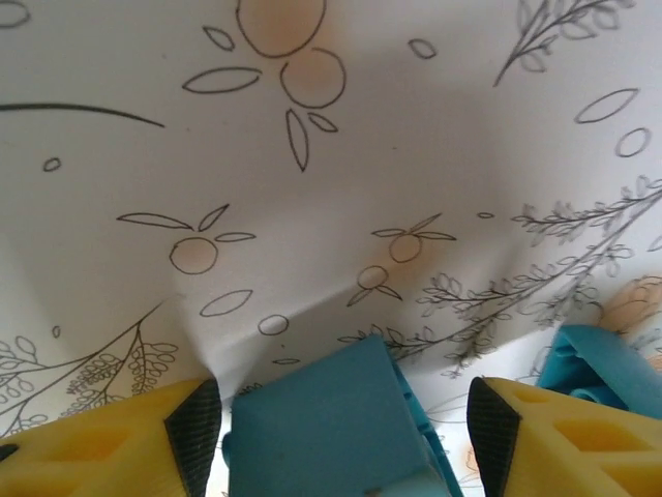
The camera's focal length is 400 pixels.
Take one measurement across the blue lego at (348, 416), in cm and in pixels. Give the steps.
Real span ~ 4.2 cm
Opposite edges: (232, 416), (426, 416)
Apparent span = 426 - 232 = 194 px
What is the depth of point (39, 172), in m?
0.06
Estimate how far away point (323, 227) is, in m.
0.07
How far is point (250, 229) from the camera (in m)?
0.07
